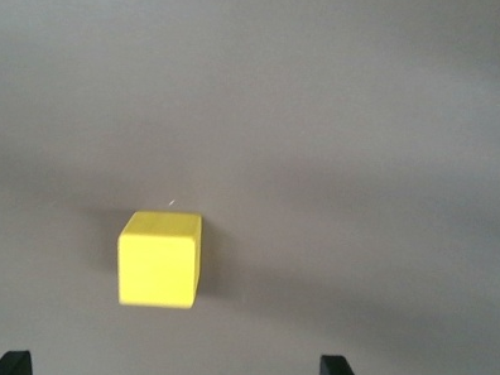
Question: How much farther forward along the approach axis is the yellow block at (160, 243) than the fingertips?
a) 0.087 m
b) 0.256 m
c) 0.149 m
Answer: c

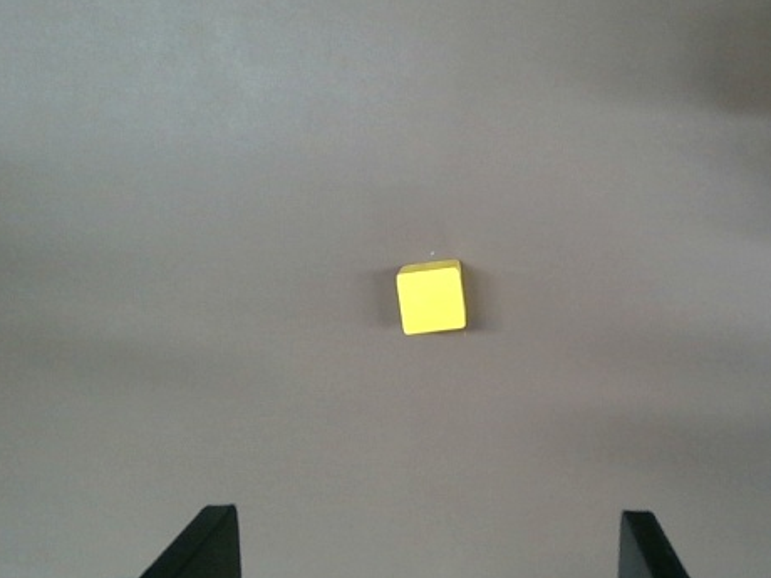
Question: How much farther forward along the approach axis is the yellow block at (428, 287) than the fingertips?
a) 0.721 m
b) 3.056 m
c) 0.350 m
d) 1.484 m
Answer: c

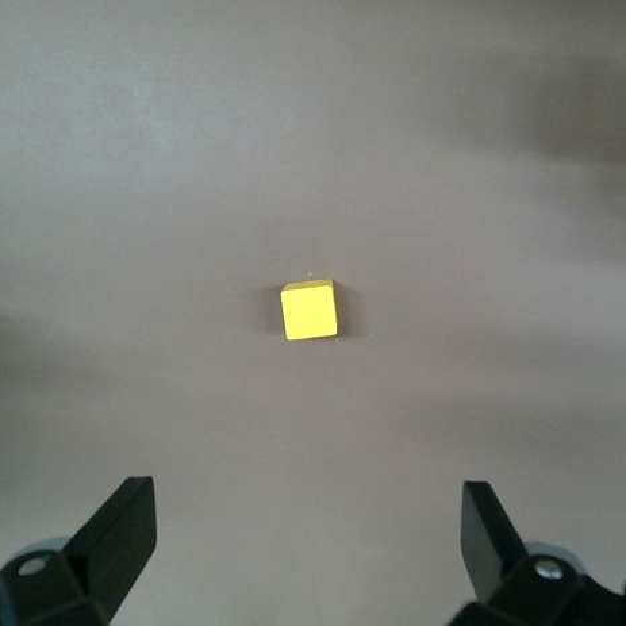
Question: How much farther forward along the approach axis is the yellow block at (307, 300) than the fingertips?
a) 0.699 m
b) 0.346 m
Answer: b

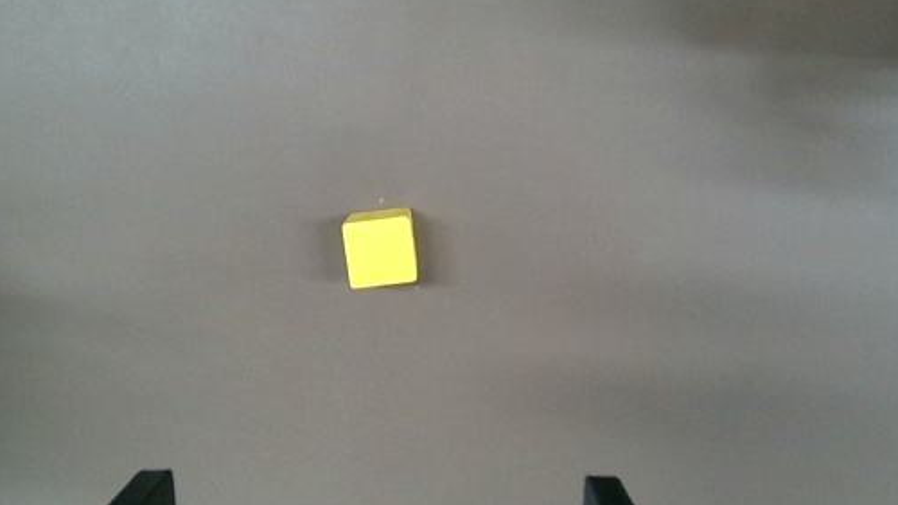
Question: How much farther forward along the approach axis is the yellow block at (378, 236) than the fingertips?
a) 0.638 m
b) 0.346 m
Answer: b

